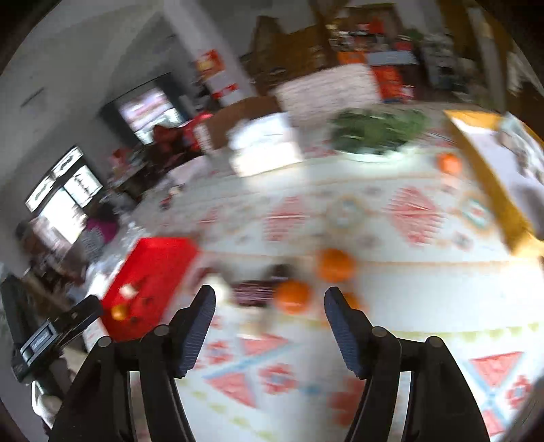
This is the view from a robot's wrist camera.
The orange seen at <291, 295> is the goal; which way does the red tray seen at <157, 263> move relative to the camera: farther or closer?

closer

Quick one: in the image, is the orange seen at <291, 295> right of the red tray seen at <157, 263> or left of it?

right

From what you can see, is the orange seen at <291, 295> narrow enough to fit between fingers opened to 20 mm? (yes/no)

no

